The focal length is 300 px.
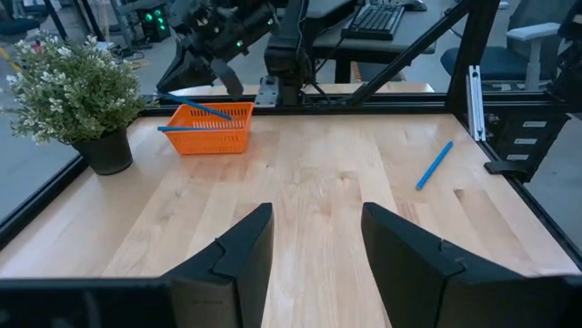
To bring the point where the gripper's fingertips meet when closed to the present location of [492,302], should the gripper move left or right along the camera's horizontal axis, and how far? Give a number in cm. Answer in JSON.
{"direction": "right", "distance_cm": 2.2}

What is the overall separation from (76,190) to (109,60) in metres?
0.223

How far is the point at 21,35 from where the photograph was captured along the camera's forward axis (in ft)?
11.385

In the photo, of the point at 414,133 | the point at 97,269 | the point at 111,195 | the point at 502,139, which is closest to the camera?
the point at 97,269

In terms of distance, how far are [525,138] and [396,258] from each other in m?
0.762

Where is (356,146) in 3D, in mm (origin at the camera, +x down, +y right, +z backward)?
(-39, 121, -560)

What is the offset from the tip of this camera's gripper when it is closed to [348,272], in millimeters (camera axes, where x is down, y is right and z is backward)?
(106, 55, -236)

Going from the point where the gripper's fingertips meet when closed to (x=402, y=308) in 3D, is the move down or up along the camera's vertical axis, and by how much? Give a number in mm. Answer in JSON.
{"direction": "down", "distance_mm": 18}

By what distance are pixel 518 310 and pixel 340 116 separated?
634 millimetres

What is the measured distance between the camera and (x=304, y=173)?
50.0 cm

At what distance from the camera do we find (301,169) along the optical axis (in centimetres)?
50.7

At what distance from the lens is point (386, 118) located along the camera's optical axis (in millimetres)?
641

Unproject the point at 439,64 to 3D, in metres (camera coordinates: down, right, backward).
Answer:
(-0.744, 1.066, -2.128)

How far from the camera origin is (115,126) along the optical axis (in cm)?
45.8

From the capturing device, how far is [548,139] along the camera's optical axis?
0.648 m

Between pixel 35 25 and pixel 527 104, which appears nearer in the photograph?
pixel 527 104

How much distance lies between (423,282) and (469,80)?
2.087 feet

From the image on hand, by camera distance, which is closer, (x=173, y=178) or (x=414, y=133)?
(x=173, y=178)

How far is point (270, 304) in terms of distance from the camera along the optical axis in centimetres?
31.8

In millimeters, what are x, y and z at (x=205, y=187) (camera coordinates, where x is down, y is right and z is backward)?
(34, -145, -482)

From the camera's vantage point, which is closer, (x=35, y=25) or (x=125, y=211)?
(x=125, y=211)

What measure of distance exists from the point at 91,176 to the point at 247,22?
0.381 m

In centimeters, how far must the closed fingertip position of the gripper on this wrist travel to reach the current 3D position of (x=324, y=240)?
28.7

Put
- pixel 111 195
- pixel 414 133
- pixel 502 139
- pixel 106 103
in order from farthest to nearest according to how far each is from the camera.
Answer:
pixel 502 139, pixel 414 133, pixel 111 195, pixel 106 103

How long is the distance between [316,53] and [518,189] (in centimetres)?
67.0

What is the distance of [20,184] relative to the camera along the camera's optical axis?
1.933 metres

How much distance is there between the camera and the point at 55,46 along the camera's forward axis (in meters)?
0.412
